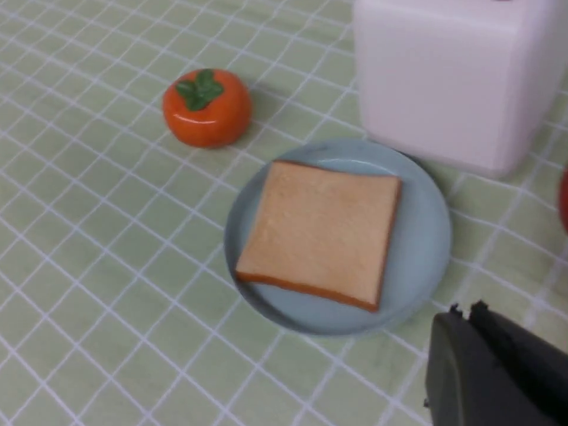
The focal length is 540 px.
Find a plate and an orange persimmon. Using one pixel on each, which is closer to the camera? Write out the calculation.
Plate: at (308, 314), depth ≈ 43.6 cm
Orange persimmon: at (206, 98), depth ≈ 52.6 cm
Comparison: 43.6 < 52.6
Closer: plate
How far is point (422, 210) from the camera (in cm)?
45.4
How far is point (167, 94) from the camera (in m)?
0.54
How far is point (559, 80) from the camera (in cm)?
45.6
